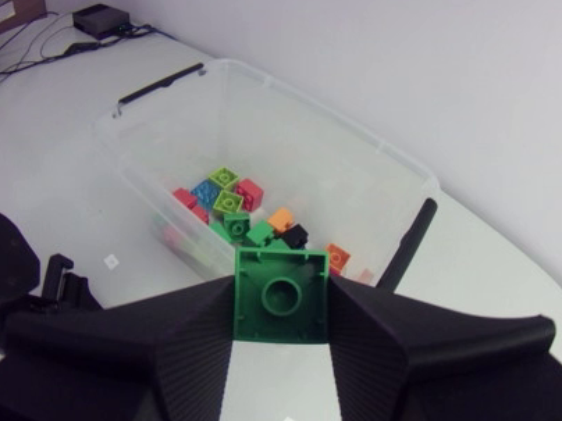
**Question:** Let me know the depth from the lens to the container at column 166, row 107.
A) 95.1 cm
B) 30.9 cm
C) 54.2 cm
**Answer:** B)

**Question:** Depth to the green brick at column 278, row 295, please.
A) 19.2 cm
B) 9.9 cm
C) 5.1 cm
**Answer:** B)

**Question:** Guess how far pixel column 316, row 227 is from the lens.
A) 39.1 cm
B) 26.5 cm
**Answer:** A)

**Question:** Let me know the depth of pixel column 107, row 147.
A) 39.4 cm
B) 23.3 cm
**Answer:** B)

